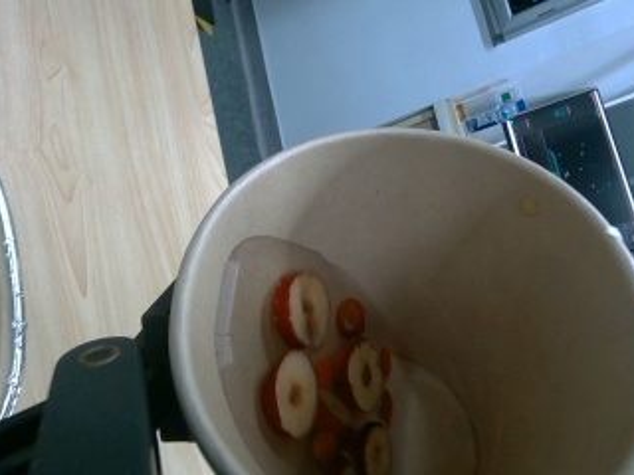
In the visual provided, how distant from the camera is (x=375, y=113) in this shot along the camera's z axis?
1.516 meters

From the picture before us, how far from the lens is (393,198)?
9.9 centimetres

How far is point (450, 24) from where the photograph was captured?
1374 millimetres

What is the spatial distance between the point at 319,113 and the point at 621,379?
1.636 m

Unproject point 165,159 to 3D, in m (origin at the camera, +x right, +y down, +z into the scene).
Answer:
(-0.146, -0.076, 0.431)

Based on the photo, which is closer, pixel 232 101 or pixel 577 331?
pixel 577 331

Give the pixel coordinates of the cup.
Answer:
[488, 246]

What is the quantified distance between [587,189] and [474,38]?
728 millimetres

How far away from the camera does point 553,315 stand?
0.082 meters

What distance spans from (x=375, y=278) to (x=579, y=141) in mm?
1805

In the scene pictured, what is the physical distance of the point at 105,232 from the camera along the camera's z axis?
0.356 m

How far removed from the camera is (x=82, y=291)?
326 millimetres

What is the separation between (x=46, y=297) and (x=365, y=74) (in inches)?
56.03

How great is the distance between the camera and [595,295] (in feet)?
0.242

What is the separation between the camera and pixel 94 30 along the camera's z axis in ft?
1.308

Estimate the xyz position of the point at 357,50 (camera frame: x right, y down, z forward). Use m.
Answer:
(0.149, -0.676, 1.543)

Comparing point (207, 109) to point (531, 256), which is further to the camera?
point (207, 109)

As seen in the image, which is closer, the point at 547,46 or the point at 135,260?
the point at 135,260
